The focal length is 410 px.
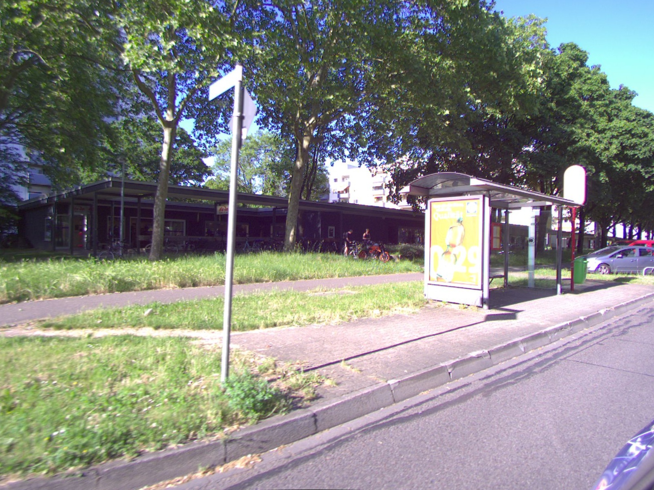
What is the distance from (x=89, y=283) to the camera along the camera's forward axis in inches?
345

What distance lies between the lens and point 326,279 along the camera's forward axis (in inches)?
476

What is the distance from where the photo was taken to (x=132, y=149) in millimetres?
45966

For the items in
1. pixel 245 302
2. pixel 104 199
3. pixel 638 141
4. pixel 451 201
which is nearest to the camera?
pixel 245 302

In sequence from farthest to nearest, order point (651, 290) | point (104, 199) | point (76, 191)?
point (104, 199), point (76, 191), point (651, 290)

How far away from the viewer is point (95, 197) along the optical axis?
24.1 m

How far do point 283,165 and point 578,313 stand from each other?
26521 millimetres

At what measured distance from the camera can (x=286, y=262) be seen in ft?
49.9

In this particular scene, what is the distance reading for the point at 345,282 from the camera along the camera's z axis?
11141 mm

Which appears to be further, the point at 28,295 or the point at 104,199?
the point at 104,199

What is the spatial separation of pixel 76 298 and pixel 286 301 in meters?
4.15

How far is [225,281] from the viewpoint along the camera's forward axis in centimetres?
1079

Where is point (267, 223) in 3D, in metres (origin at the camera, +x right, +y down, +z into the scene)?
(-5.75, -1.99, 39.32)

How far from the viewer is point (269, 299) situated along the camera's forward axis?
794cm

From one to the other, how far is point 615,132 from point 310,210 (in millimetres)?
21472

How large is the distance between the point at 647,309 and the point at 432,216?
230 inches

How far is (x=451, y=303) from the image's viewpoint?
28.3 feet

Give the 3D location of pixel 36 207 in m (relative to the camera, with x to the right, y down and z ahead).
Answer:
(-23.24, -2.87, 31.78)

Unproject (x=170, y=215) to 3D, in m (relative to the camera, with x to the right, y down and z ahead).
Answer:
(-12.95, -2.33, 33.15)

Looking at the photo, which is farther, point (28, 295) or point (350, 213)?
point (350, 213)

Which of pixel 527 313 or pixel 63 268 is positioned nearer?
pixel 527 313

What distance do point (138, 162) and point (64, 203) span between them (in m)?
19.6

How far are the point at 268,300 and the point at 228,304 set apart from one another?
854mm
